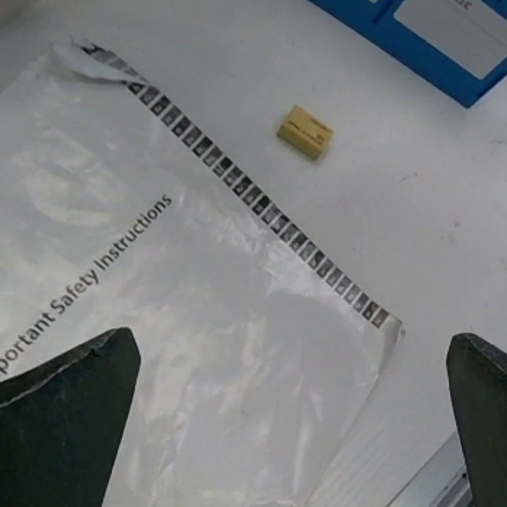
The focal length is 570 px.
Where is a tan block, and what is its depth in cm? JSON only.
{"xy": [304, 131], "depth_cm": 38.0}
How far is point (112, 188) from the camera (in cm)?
30.4
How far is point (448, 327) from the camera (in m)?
0.392
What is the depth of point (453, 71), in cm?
45.4
